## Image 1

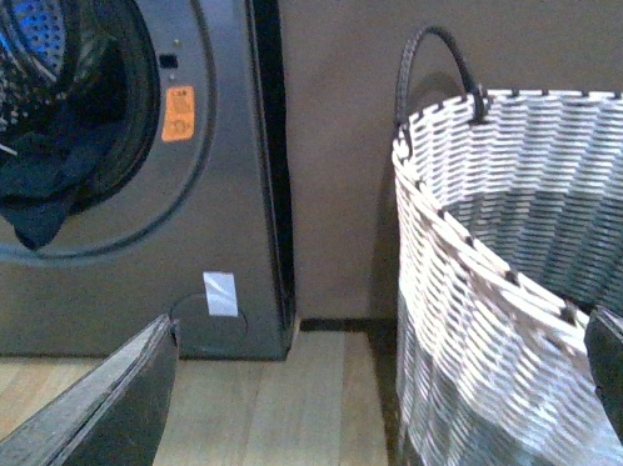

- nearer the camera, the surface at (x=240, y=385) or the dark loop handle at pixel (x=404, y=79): the dark loop handle at pixel (x=404, y=79)
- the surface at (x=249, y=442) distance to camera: 26.4 inches
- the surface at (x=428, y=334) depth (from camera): 14.2 inches
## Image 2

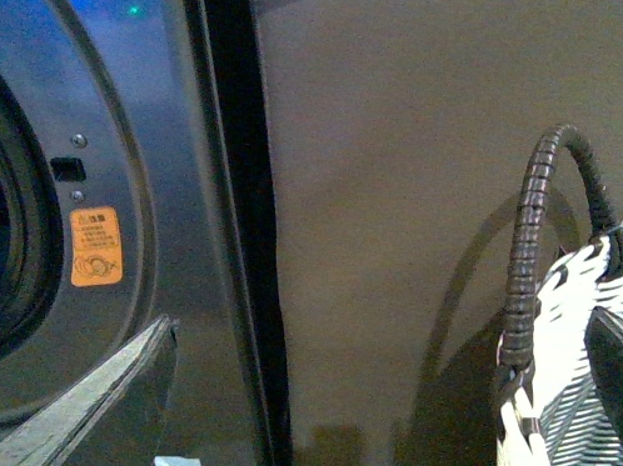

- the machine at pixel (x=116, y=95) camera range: 10.6 inches
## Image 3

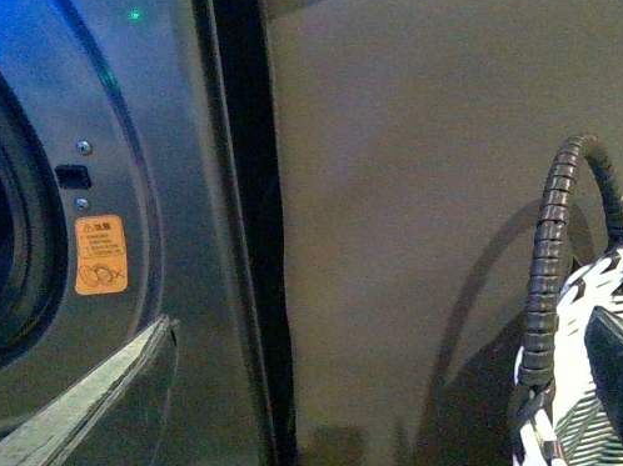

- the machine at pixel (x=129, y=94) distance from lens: 10.3 inches
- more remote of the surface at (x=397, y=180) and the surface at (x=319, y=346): the surface at (x=319, y=346)
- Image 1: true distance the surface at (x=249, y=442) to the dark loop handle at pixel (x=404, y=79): 19.8 inches
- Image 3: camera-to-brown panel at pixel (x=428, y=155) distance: 11.1 inches
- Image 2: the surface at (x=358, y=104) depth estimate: 10.9 inches
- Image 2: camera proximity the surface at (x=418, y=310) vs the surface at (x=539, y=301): the surface at (x=539, y=301)
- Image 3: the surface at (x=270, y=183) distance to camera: 12.8 inches
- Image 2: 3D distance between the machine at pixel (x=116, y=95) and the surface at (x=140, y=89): 0.6 inches
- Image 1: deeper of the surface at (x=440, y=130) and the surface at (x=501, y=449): the surface at (x=440, y=130)
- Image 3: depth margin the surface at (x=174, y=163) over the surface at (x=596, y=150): 2.5 inches
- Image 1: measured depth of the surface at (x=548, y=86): 18.9 inches
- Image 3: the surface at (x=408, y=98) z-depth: 10.5 inches
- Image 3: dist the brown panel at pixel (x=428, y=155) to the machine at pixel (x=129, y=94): 6.5 inches
